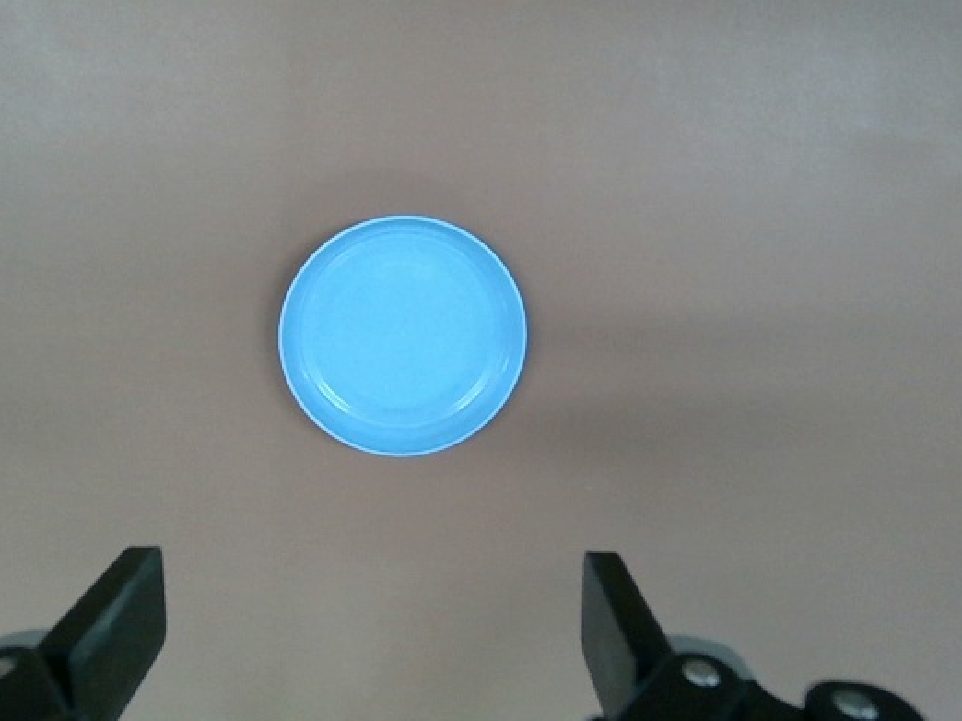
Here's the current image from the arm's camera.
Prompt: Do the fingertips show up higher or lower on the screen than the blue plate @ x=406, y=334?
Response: lower

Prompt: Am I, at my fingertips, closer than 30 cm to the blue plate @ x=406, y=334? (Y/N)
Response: N

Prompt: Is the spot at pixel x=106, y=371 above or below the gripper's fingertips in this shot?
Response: above

